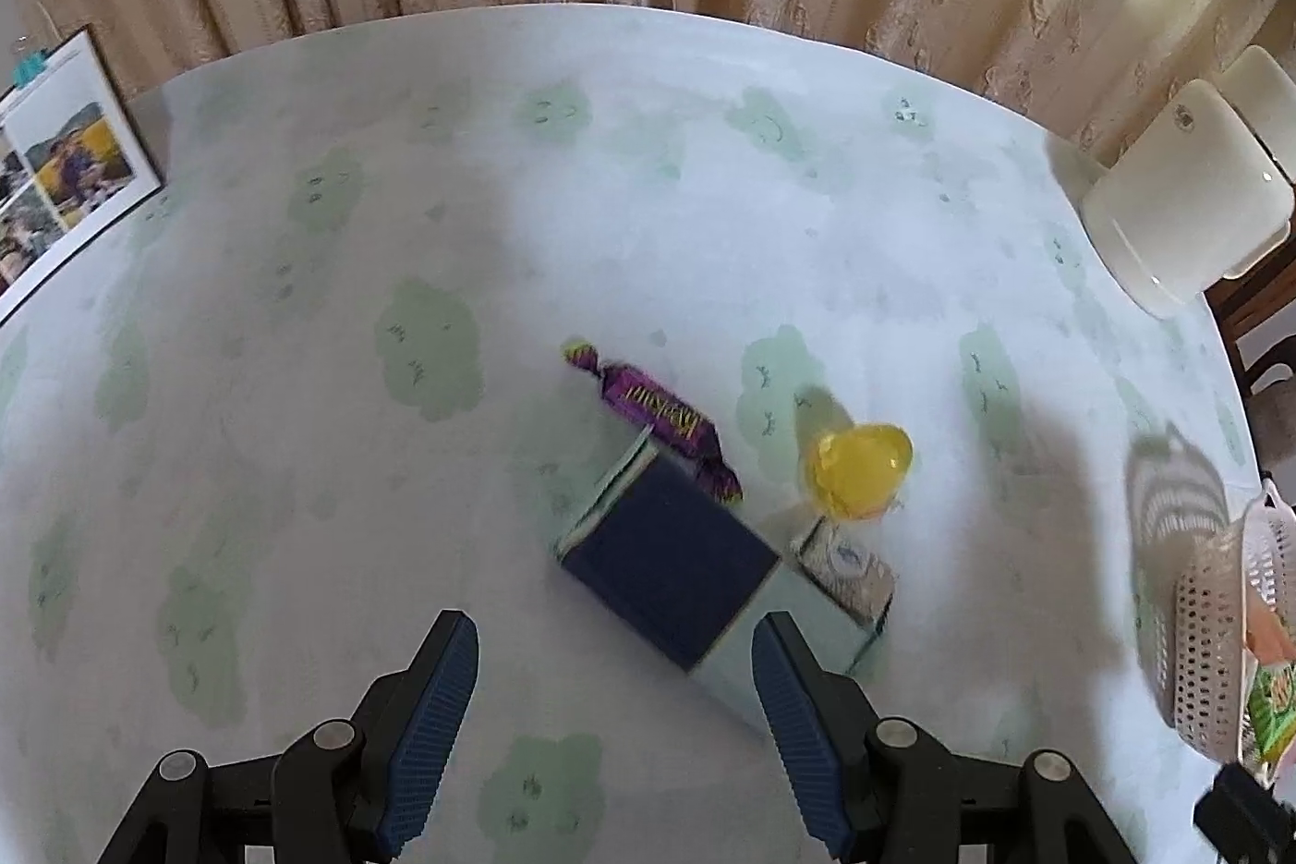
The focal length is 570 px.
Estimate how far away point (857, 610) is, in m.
0.196
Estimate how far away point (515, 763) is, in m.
0.186
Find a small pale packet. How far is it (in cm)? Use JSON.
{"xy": [846, 575], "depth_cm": 19.7}
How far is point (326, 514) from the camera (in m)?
0.207
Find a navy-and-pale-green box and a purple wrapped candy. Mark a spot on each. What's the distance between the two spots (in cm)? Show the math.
Navy-and-pale-green box: pixel (675, 570), depth ≈ 19.5 cm
Purple wrapped candy: pixel (657, 413), depth ≈ 21.7 cm
Gap in the image plane ≈ 5.7 cm
Depth gap = 21.7 - 19.5 = 2.2 cm
Total distance = √(gap in the image plane² + depth gap²) = √(5.7² + 2.2²) = 6.1 cm
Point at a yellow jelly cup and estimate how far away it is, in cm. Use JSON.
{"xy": [862, 466], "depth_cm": 19.7}
